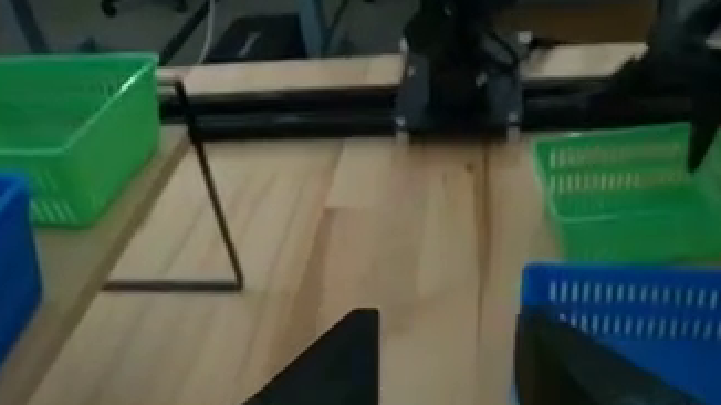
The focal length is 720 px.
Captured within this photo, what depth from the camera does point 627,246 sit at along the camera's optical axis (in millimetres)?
524

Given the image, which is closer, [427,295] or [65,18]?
[427,295]

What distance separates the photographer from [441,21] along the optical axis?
644mm

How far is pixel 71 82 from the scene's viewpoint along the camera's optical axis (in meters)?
0.456

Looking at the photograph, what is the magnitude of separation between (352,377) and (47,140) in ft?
1.472

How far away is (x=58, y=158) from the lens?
1.203ft

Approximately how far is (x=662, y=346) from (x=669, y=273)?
0.182ft

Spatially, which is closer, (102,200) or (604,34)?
(102,200)

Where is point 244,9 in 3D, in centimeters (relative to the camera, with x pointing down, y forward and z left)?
(-86.9, 329.3, 52.2)

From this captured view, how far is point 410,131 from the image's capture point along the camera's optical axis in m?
0.714

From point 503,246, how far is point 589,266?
12.3 cm

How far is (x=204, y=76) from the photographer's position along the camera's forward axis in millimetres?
891

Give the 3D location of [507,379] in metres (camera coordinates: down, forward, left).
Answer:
(0.116, 0.463, -0.097)

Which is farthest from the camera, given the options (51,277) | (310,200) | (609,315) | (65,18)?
(65,18)

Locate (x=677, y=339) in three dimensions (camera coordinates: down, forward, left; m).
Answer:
(0.091, 0.461, -0.210)

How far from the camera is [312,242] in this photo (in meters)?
0.604

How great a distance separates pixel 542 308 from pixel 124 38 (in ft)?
10.522

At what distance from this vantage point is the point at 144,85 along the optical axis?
0.433 m

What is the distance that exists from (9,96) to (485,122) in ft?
1.349

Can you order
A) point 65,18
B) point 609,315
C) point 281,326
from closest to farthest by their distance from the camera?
point 609,315 < point 281,326 < point 65,18

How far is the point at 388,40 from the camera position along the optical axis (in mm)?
2896

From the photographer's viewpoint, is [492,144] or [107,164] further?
[492,144]

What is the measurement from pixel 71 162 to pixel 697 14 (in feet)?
1.709
